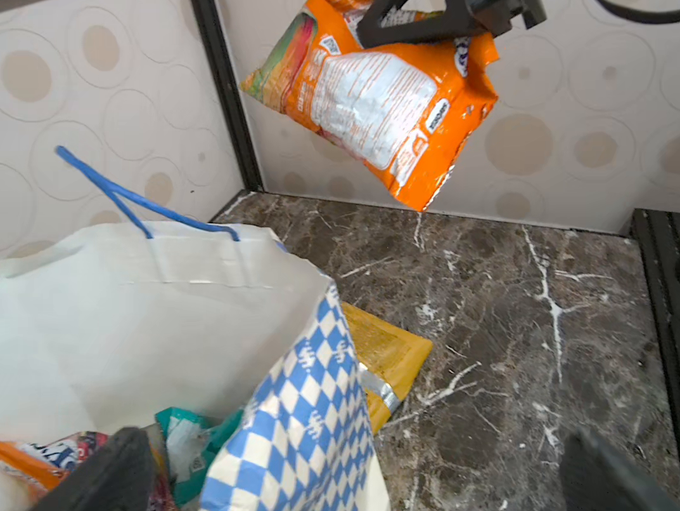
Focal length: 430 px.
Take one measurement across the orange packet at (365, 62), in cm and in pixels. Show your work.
Physical size ≈ 12.4 cm
Opposite edges: (297, 14), (468, 134)
Size in pixels = √((468 - 297)² + (134 - 14)²) = 209 px
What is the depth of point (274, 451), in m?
0.20
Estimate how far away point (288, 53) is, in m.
0.26
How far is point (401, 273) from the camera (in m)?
0.63
